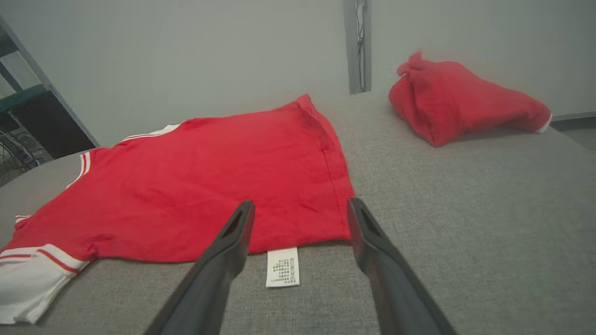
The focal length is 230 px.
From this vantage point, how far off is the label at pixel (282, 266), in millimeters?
179 millimeters
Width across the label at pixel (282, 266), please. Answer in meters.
0.025 meters
